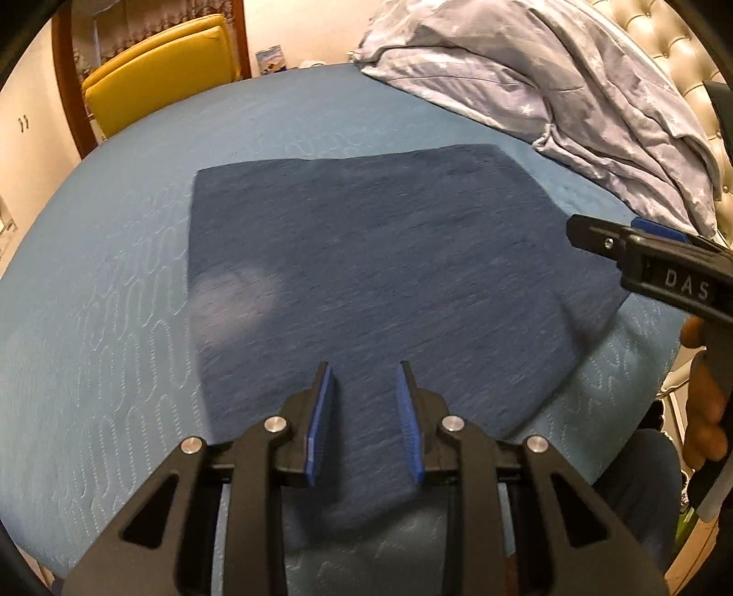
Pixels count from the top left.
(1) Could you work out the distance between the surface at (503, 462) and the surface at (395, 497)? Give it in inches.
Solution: 2 in
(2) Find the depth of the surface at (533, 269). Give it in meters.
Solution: 0.17 m
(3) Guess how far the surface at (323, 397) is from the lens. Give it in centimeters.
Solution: 9 cm
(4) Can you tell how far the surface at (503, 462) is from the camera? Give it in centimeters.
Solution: 6 cm
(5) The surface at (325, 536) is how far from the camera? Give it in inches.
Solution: 3 in
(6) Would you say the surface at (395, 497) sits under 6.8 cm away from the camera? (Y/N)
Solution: N
